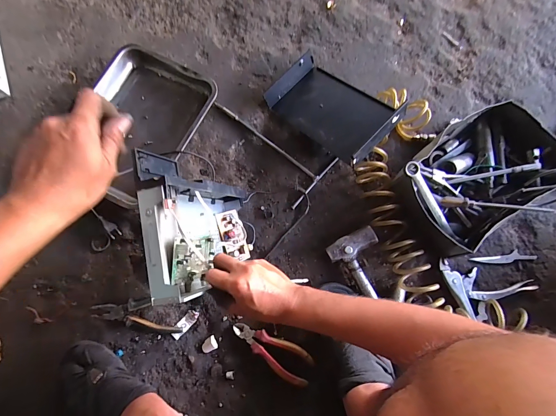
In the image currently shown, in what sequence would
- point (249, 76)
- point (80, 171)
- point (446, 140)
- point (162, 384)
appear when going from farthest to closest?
point (249, 76)
point (446, 140)
point (162, 384)
point (80, 171)

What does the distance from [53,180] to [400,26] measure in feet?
2.794

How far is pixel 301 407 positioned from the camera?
1.861 ft

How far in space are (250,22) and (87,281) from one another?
2.414 ft

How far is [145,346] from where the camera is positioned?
603 mm

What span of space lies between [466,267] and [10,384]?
3.073ft

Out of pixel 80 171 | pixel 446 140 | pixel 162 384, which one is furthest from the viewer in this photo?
pixel 446 140

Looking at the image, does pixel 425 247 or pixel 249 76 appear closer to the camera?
pixel 425 247

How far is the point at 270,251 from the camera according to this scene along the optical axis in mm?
649

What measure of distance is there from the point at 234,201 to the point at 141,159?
256 mm

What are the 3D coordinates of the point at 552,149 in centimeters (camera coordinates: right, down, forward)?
(56.7, -12.2, 61.2)

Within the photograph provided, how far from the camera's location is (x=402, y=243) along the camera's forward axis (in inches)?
23.40

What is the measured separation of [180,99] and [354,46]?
1.508 ft

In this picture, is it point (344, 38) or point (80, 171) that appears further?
point (344, 38)

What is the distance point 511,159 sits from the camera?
648mm

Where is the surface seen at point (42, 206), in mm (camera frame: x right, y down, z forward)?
(-220, -2, 276)

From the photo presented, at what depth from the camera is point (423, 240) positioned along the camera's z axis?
2.052ft

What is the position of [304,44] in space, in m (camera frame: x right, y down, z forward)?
(0.069, -0.421, 0.762)

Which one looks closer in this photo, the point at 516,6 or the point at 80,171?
the point at 80,171

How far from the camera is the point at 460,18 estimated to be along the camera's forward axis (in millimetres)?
774

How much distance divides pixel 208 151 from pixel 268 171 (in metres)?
0.150

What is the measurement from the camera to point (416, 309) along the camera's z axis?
0.383m

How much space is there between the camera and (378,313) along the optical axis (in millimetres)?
381
